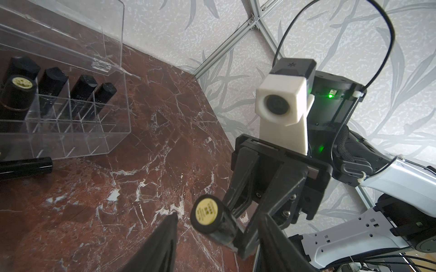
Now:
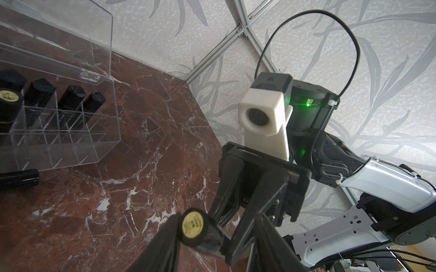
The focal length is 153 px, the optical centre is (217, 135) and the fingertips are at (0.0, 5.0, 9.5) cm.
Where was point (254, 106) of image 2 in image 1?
[273, 92]
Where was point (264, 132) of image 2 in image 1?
[283, 122]
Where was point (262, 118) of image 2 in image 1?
[281, 106]
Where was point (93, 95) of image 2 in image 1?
[104, 86]
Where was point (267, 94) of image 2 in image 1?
[289, 79]
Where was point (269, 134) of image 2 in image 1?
[288, 124]
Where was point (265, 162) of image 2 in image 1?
[281, 156]
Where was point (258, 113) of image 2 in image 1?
[277, 101]
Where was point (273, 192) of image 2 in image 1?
[291, 186]
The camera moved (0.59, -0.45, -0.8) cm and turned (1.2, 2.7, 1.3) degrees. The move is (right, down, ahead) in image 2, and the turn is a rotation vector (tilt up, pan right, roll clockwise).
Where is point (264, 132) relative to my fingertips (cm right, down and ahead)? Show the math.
In image 1: (283, 122)
Lens distortion: small
Corrected for the turn = (283, 122) rotated by (-1.2, -2.7, -1.3) degrees = (274, 124)
Shift in x = 274 - 264 = 10 px
Pixels from centre = 274 - 217 = 57 px
Depth = (focal length * move right - pixels from centre * move ahead) / shift = (153 * 0.59 - 57 * (-0.8)) / 10 = (90.27 - (-45.6)) / 10 = 135.87 / 10 = 13.6 cm
Right of the camera = (x - centre x) * depth / focal length = (264 - 217) * 13.6 / 153 = 4.2 cm
Down from the camera = (y - centre y) * depth / focal length = (132 - 135) * 13.6 / 153 = -0.3 cm
From the fingertips = (right, down, depth) - fingertips = (4.2, -0.3, 13.6) - (0.0, 5.0, 9.5) = (4.2, -5.3, 4.1) cm
Would the fingertips close on that exact spot? no
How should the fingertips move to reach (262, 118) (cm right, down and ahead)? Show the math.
In image 1: (281, 106)
Lens distortion: small
Corrected for the turn = (281, 106) rotated by (-1.2, -2.7, -1.3) degrees = (272, 108)
Shift in x = 272 - 262 = 10 px
Pixels from centre = 272 - 217 = 55 px
Depth = (focal length * move right - pixels from centre * move ahead) / shift = (153 * 0.59 - 55 * (-0.8)) / 10 = (90.27 - (-44)) / 10 = 134.27 / 10 = 13.4 cm
Right of the camera = (x - centre x) * depth / focal length = (262 - 217) * 13.4 / 153 = 3.9 cm
Down from the camera = (y - centre y) * depth / focal length = (118 - 135) * 13.4 / 153 = -1.5 cm
From the fingertips = (right, down, depth) - fingertips = (3.9, -1.5, 13.4) - (0.0, 5.0, 9.5) = (3.9, -6.5, 3.9) cm
Would the fingertips close on that exact spot? no
